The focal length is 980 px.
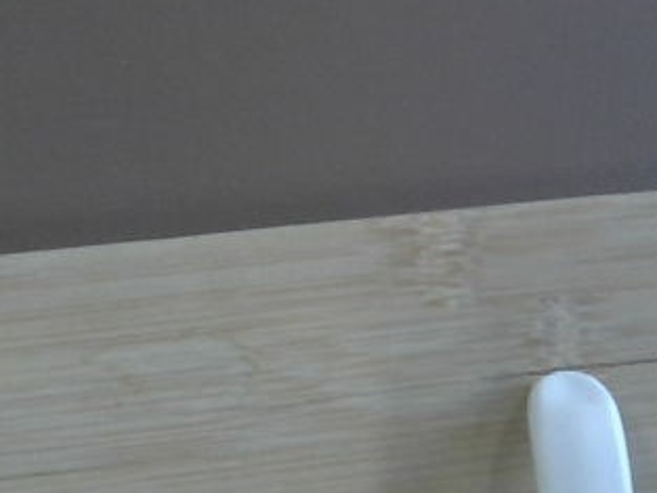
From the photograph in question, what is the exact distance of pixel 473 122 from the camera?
20.7 centimetres

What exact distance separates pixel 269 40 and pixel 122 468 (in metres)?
0.092

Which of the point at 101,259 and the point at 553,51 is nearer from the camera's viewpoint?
the point at 101,259

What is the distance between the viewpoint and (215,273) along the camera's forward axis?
7.41 inches

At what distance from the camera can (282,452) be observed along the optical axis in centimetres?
18.5

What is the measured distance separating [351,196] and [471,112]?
0.031 meters

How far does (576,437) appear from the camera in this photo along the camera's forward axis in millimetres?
174

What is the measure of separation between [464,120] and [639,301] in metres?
0.053

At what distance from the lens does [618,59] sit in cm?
20.8

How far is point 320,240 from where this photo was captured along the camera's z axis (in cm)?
18.9

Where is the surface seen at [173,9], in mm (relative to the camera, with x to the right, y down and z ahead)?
(-32, -49, 209)

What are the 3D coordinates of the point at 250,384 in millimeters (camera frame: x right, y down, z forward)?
(-15, 26, 186)

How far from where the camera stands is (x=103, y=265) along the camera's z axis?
0.618 feet

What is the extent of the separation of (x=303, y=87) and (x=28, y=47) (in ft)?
0.185

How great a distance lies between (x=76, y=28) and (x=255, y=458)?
9.6 centimetres

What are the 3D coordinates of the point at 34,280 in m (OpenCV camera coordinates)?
(-0.054, 0.006, 0.188)

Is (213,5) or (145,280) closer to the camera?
(145,280)

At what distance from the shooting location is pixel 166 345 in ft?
0.614

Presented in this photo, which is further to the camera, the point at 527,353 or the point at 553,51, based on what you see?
the point at 553,51

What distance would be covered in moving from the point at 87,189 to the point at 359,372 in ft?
0.224

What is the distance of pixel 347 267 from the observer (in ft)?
0.618
